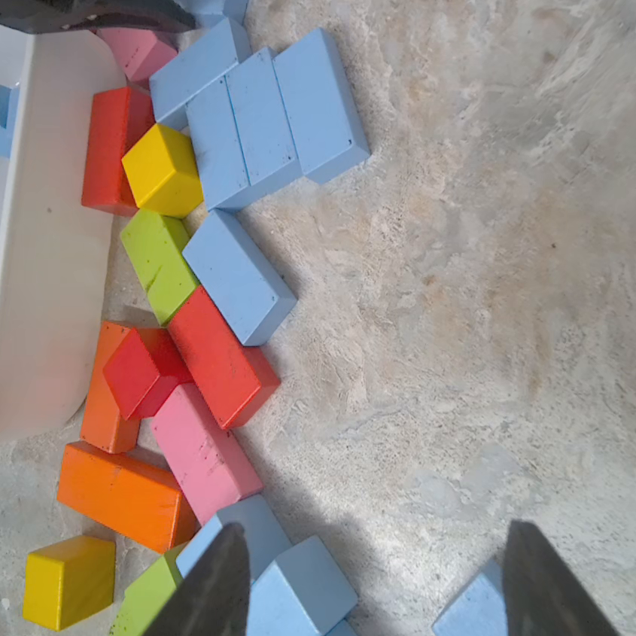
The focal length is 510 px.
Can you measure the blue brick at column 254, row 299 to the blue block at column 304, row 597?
Taking depth into account, the blue brick at column 254, row 299 and the blue block at column 304, row 597 are 0.114 meters apart.
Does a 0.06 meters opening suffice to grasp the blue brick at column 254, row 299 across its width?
Yes.
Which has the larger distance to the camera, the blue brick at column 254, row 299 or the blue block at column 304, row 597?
Depth comparison of the blue brick at column 254, row 299 and the blue block at column 304, row 597: the farther is the blue brick.
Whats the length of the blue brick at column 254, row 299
Measured along its longest side, the blue brick at column 254, row 299 is about 0.065 meters.
